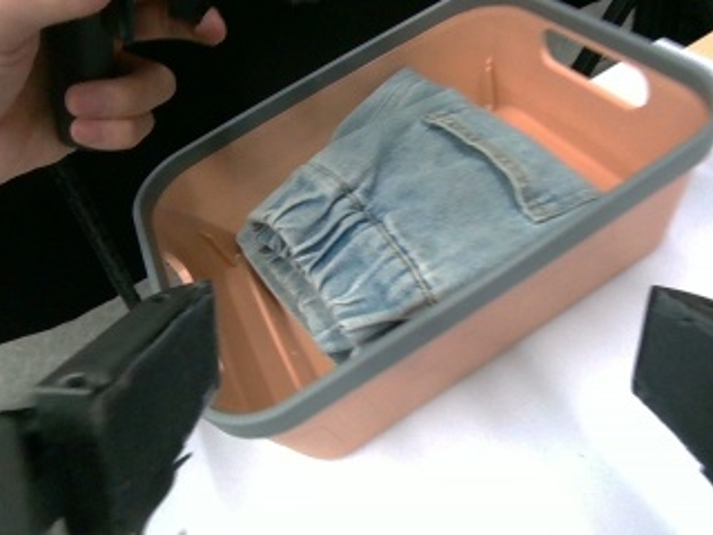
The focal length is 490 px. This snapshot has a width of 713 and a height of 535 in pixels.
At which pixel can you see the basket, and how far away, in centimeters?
[575,253], 20.6 centimeters

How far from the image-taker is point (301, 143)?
0.322 m

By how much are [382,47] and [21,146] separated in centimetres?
20.5

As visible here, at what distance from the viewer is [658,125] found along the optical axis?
0.789ft

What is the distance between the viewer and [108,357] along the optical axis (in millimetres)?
66

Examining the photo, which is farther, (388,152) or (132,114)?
(388,152)

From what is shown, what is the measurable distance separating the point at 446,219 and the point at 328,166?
0.074 m

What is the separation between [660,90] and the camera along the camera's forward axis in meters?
0.230

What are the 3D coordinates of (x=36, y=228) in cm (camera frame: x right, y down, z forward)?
(-62.6, -7.7, 97.1)

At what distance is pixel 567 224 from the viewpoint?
184mm

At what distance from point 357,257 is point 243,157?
0.405ft

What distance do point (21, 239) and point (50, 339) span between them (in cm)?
49.0

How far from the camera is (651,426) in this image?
8.43 inches

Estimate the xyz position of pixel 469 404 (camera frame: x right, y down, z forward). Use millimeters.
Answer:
(58, 71, 247)

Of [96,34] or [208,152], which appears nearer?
[96,34]

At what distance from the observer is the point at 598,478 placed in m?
0.210

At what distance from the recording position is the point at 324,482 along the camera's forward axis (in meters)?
0.248
